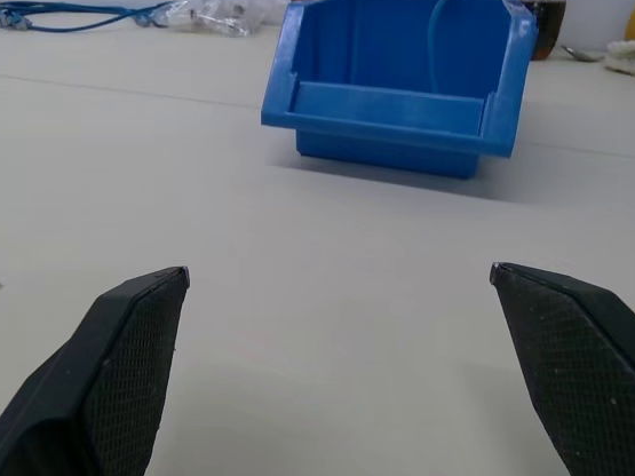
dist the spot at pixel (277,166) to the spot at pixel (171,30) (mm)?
467
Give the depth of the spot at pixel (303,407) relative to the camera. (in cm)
11.7
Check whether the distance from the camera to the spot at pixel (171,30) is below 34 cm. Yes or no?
No
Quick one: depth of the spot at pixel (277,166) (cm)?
25.3
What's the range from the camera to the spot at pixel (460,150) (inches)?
8.5
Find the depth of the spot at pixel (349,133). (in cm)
22.5
